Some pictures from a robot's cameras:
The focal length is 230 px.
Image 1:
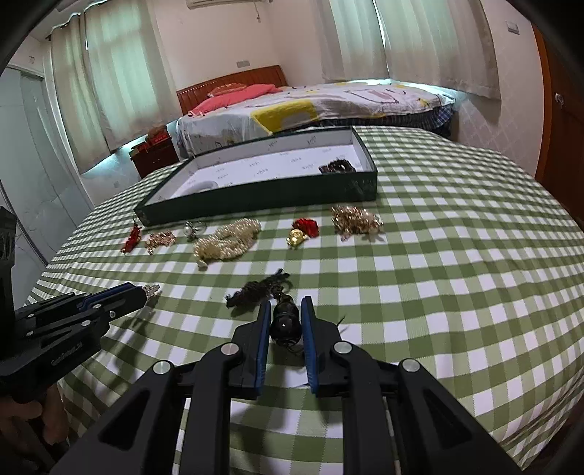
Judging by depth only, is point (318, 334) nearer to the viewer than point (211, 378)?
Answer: no
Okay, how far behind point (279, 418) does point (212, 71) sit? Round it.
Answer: 181 cm
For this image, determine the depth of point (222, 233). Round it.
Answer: 22 cm
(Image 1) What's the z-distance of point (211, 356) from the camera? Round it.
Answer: 7 cm
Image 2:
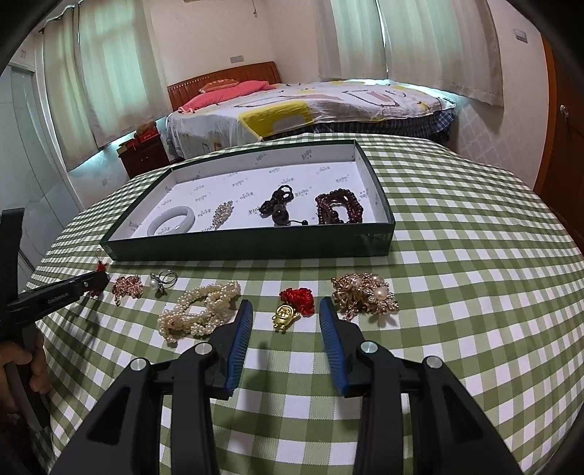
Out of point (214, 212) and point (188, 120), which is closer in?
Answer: point (214, 212)
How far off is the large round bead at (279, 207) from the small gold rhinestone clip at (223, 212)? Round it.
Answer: 8 cm
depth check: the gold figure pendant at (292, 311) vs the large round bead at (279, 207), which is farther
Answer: the large round bead
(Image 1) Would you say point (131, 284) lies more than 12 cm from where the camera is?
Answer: yes
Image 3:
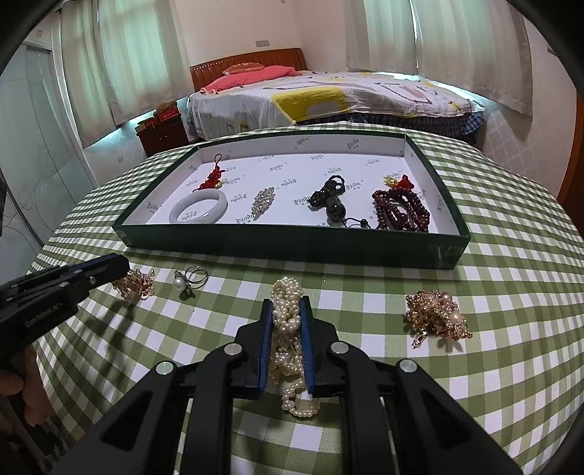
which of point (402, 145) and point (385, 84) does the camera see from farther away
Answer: point (385, 84)
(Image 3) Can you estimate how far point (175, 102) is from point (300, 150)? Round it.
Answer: 216 cm
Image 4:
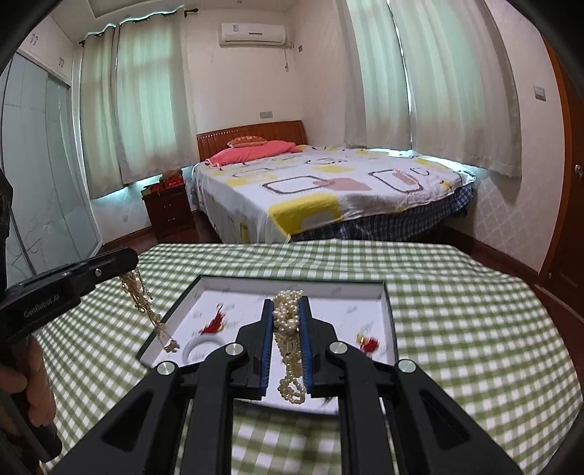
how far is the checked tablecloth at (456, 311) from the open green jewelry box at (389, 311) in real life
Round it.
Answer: 14 cm
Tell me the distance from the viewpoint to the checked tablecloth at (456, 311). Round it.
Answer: 28 cm
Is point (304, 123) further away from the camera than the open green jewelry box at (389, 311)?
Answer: yes
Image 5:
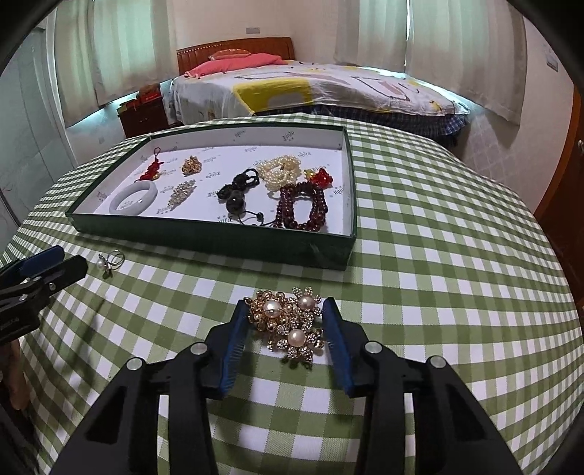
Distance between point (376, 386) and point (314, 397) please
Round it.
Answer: 6 cm
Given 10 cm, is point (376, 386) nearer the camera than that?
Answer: yes
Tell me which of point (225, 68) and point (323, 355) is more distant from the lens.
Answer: point (225, 68)
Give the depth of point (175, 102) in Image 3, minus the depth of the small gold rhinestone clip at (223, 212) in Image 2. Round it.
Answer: 137 cm
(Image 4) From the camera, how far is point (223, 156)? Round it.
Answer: 200 cm
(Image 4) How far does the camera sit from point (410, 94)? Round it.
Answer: 118 cm
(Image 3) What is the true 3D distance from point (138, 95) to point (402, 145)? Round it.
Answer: 250 cm
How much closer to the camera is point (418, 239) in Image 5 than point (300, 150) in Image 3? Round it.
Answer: 13 cm
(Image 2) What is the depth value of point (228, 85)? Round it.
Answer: 172 cm
